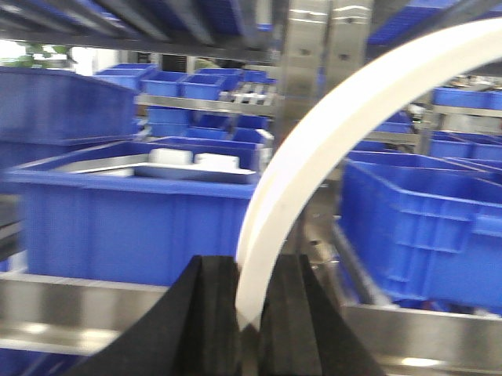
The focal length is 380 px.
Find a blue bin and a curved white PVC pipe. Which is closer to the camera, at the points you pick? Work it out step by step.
Blue bin: at (134, 220), depth ≈ 54.2 cm
Curved white PVC pipe: at (329, 126), depth ≈ 9.1 cm
Depths: 9.1 < 54.2
Closer to the camera: curved white PVC pipe
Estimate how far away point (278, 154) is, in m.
0.113
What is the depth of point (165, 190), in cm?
52.4
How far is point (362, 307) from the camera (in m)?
0.552
